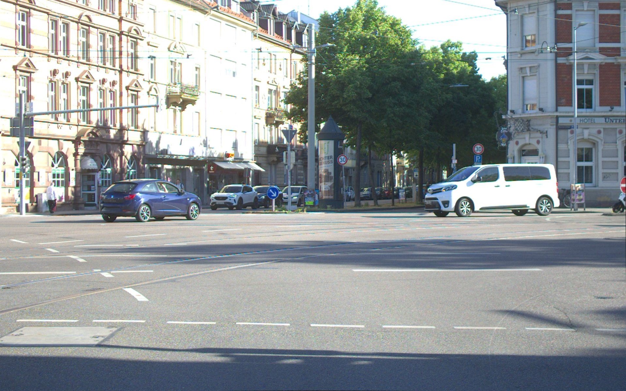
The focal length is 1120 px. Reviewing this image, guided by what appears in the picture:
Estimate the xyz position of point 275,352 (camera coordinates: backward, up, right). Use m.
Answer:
(-9.32, -1.34, -0.30)

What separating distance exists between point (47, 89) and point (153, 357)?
56.3m

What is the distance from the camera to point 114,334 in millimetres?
9982

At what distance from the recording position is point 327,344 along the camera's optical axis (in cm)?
980

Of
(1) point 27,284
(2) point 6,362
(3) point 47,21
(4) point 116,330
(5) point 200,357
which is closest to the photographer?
(2) point 6,362

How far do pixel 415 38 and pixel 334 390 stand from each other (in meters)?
63.1

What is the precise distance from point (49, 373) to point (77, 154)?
5999cm

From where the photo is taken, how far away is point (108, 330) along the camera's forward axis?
10.3 m

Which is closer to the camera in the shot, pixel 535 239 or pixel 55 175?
pixel 535 239

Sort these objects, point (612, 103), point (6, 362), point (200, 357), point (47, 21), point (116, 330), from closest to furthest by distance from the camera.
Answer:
point (6, 362) → point (200, 357) → point (116, 330) → point (612, 103) → point (47, 21)

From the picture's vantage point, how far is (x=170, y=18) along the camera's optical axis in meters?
79.2

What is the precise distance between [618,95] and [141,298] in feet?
158

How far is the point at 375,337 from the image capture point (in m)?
10.4

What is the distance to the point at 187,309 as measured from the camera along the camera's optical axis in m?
12.0

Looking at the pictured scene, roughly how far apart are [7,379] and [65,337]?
2.00 metres

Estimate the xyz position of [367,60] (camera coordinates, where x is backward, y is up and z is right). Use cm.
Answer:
(-6616, 772, 334)

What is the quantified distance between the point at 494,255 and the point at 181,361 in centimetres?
1187

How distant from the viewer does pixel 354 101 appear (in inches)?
2657

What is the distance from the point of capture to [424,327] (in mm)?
11068

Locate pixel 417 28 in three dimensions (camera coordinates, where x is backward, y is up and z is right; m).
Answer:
(-69.44, 10.08, 6.62)

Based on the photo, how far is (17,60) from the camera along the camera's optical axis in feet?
197

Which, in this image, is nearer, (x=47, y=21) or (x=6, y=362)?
(x=6, y=362)

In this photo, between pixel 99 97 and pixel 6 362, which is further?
pixel 99 97
